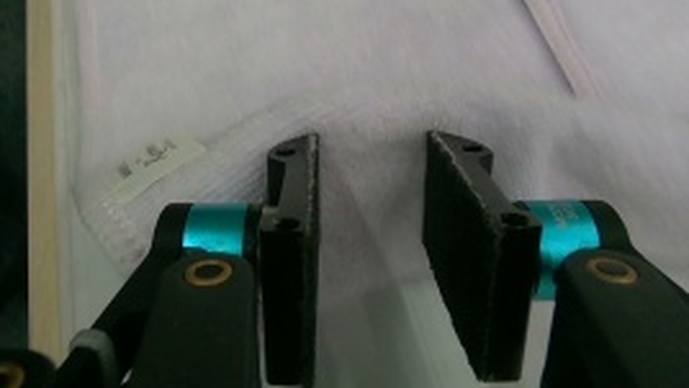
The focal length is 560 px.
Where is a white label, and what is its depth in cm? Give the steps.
Location: (170, 152)
Edges: (113, 188), (191, 139)
Size in pixels = sqrt((191 - 113)**2 + (188 - 139)**2) = 92 px
Actual size ~ 2.0 cm
Depth = focal length * actual size / size in pixels = 560 * 2.0 / 92 = 12.2 cm
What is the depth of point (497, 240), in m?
0.07
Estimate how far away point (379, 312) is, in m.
0.10
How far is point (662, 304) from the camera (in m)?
0.06
